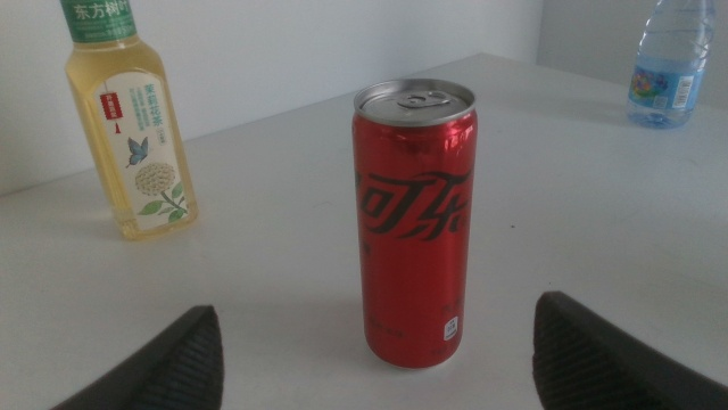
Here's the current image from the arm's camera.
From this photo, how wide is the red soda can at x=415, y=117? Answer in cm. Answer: It's about 5.2 cm across.
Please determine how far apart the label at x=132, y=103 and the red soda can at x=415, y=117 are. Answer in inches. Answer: Around 9.0 in.
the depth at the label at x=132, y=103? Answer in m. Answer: Roughly 0.352 m.
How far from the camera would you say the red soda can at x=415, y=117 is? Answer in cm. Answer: 21.3 cm from the camera.
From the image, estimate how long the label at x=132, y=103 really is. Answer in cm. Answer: It comes to about 11.9 cm.
